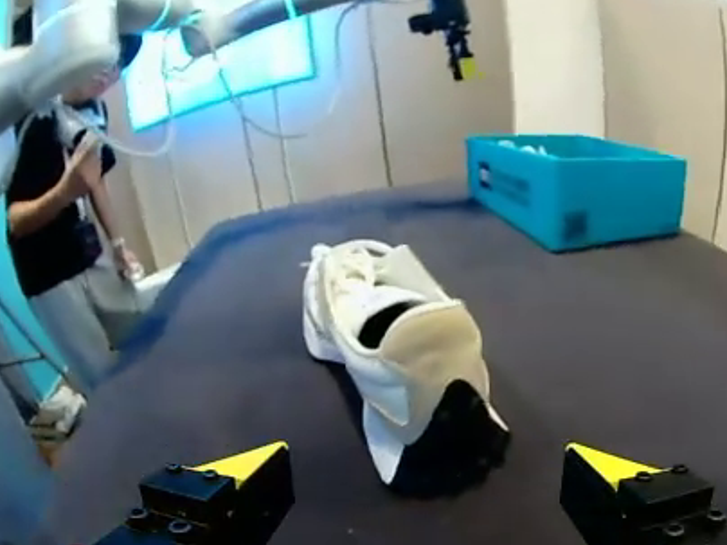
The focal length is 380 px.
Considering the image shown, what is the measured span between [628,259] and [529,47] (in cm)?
156.0

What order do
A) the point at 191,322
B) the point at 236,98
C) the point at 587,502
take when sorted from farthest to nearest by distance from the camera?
the point at 236,98
the point at 191,322
the point at 587,502

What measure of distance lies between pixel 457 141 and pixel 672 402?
1816 millimetres

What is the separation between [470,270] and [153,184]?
2010 millimetres

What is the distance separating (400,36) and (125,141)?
1.596 metres

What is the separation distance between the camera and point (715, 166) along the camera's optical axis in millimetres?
1416

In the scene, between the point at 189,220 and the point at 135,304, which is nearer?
the point at 135,304

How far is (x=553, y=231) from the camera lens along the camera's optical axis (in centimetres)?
49.7

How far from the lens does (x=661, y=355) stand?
0.269 meters

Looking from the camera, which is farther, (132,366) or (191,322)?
(191,322)

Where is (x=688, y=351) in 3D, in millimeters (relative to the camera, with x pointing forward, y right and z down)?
(263, 313, 70)

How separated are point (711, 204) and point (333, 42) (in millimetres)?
2359

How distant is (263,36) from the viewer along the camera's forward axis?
150.8 centimetres

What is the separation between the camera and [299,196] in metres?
2.049

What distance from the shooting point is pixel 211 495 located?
2.64 inches

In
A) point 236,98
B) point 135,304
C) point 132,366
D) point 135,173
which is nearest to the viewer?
point 132,366

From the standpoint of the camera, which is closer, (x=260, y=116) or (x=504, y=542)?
(x=504, y=542)

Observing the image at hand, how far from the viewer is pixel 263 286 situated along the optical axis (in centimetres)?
55.3

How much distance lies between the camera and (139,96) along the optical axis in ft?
5.321

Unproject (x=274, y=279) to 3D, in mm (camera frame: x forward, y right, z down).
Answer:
(573, -137, 9)

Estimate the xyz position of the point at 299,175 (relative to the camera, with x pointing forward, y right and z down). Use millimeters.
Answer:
(2002, -356, -528)

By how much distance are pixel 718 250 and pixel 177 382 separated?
0.827 meters

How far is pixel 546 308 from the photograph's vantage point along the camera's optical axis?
0.380 m
